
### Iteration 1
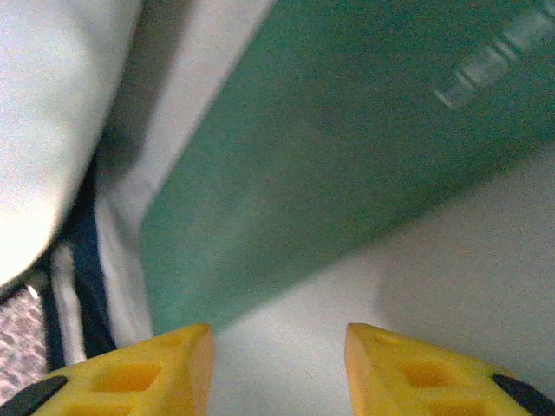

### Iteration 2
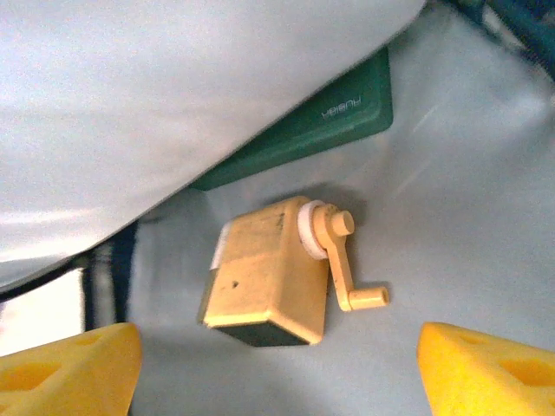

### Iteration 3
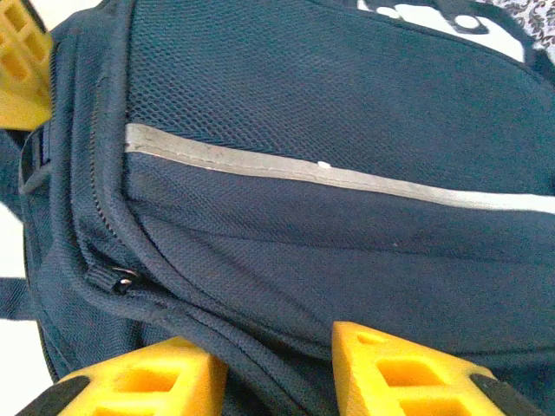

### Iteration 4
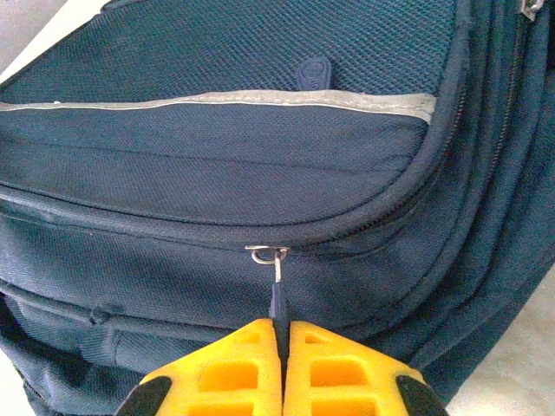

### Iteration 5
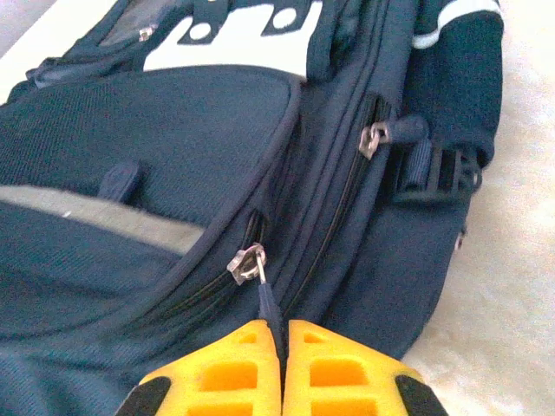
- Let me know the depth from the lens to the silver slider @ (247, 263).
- 10.5 cm
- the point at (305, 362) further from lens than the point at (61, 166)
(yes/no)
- no
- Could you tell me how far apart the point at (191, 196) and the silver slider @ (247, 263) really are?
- 3.1 cm
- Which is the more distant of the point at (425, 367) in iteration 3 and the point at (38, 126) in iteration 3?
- the point at (38, 126) in iteration 3
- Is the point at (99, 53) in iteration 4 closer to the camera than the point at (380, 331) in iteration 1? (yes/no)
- no
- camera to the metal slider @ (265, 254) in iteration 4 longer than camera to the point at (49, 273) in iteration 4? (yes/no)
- no
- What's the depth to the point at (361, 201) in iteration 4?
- 10.2 cm
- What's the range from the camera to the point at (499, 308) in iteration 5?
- 17.8 cm
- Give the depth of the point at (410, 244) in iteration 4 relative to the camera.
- 11.3 cm
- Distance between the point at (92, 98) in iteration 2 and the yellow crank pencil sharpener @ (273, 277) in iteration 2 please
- 11.0 cm
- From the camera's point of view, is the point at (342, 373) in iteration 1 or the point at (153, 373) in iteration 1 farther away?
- the point at (342, 373) in iteration 1
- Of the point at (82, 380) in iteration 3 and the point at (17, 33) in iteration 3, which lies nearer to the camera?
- the point at (82, 380) in iteration 3
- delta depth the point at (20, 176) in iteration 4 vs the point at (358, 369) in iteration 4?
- 7.5 cm
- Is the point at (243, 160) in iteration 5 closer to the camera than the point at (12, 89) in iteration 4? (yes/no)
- yes
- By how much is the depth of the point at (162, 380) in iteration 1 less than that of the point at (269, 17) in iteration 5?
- 13.6 cm
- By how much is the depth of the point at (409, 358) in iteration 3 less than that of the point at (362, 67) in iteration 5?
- 9.8 cm
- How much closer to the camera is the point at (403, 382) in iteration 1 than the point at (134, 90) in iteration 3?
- 3.1 cm
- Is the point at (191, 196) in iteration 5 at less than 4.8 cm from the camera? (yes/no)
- no
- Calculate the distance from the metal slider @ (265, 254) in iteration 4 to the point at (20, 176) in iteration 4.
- 11.4 cm
